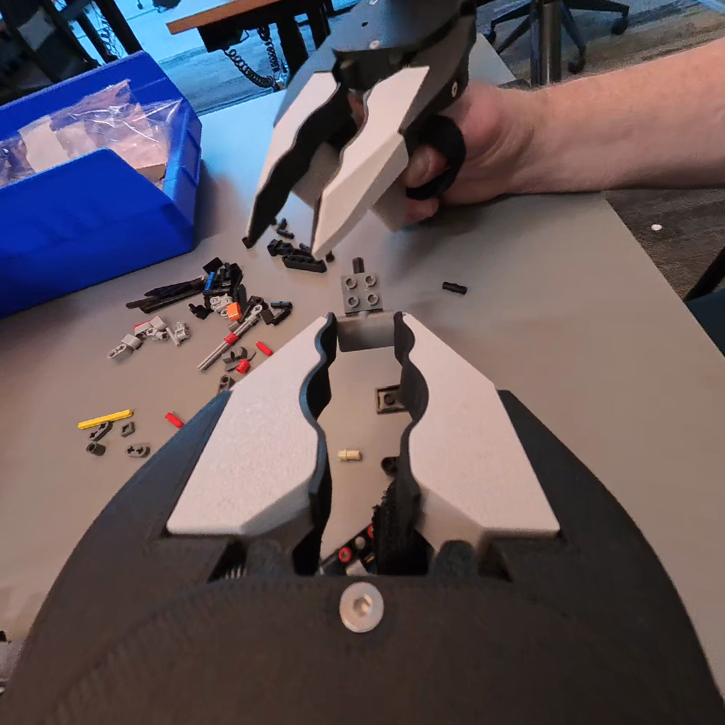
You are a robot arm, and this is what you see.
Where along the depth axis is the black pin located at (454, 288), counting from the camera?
9.5 inches
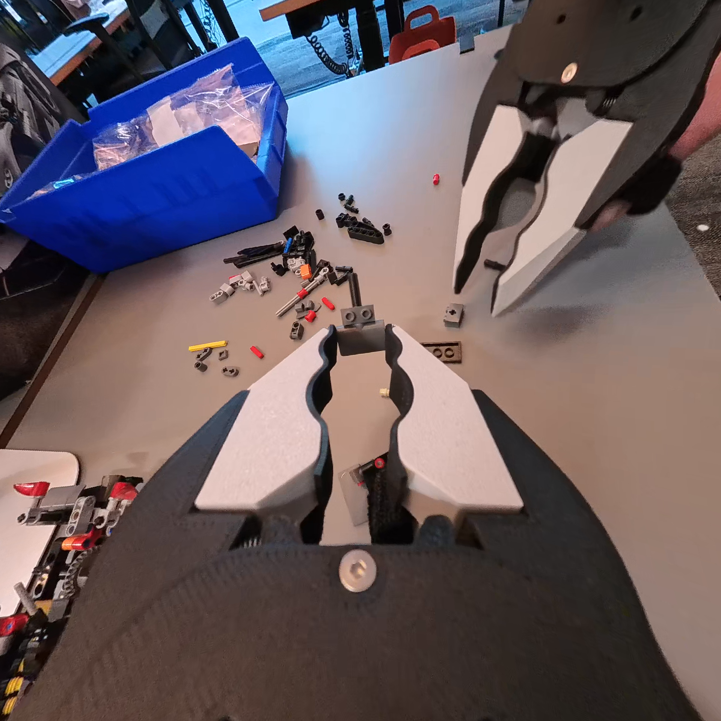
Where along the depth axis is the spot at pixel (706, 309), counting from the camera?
7.1 inches
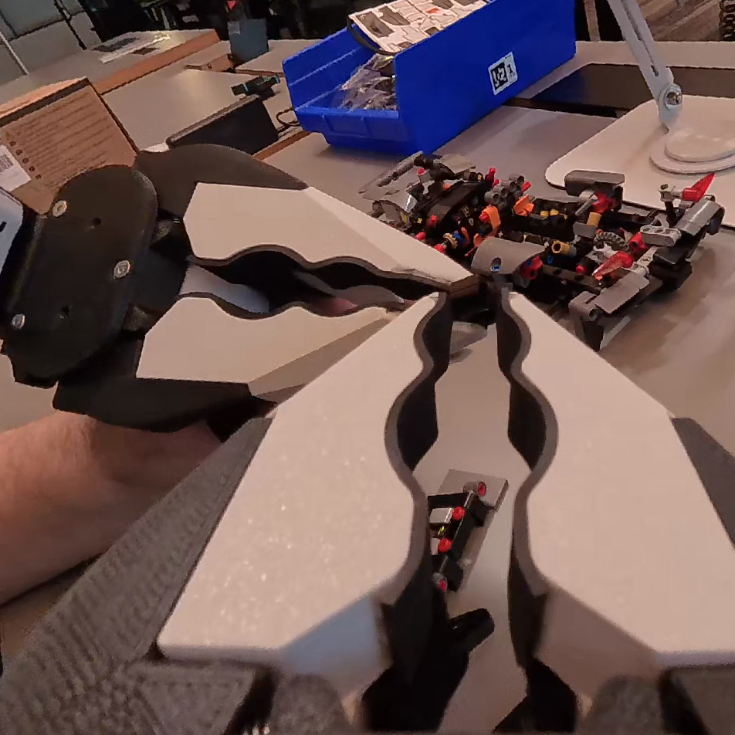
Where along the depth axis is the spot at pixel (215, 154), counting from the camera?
8.1 inches
